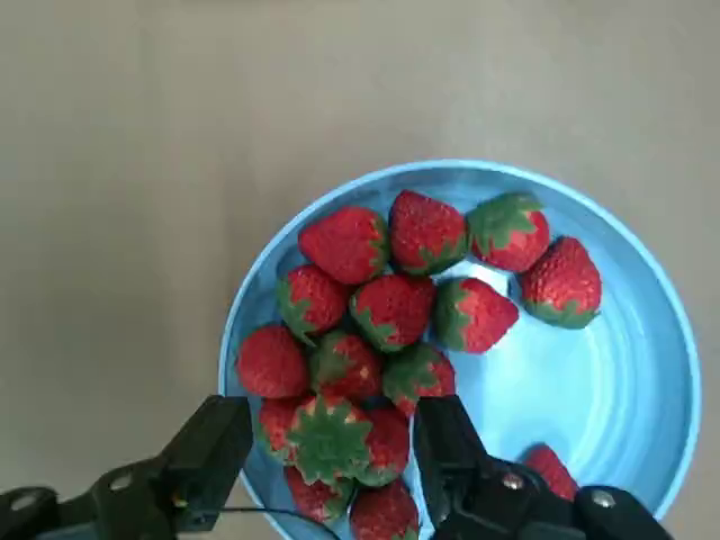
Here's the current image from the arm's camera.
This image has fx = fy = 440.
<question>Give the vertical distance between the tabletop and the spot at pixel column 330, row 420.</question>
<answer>Around 4.9 cm.</answer>
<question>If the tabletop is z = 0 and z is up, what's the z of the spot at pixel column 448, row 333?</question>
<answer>Around 3.1 cm.</answer>
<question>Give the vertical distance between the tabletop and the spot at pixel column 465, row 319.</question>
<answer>Around 3.4 cm.</answer>
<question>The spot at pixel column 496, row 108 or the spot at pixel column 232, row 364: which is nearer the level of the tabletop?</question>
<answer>The spot at pixel column 496, row 108.</answer>
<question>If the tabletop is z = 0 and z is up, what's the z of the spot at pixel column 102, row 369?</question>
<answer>Around 0.0 cm.</answer>
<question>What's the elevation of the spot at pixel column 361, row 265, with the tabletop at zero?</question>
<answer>Around 3.2 cm.</answer>
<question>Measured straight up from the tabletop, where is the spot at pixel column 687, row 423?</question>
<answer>Around 2.7 cm.</answer>
